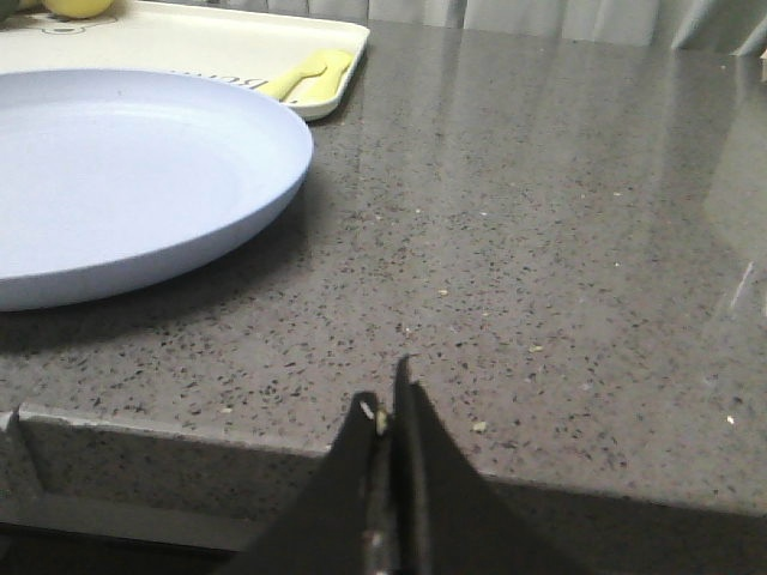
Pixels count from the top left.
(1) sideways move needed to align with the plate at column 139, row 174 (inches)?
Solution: I'd say 5.1 in to the left.
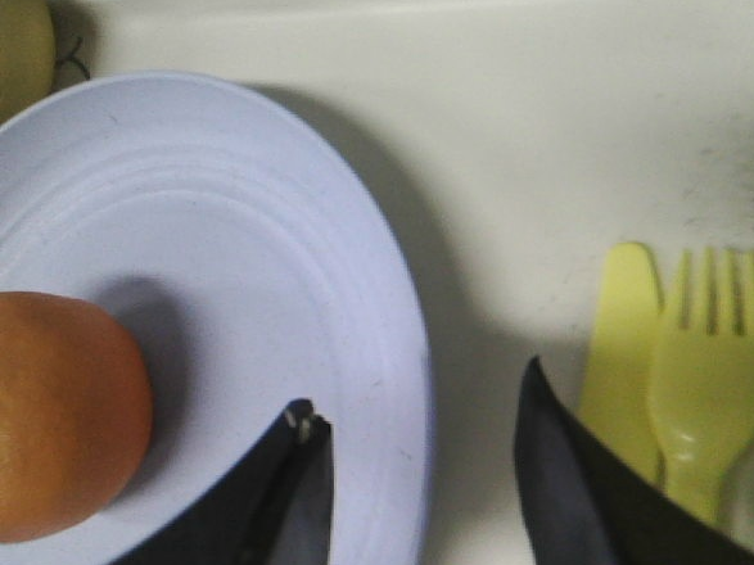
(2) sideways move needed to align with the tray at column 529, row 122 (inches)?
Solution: I'd say 1.2 in to the right.
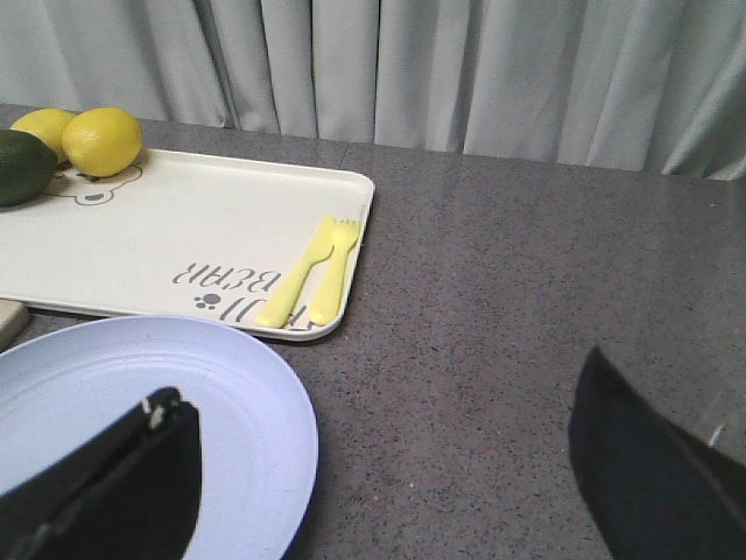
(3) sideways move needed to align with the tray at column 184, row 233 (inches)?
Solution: I'd say 6.9 in to the left.
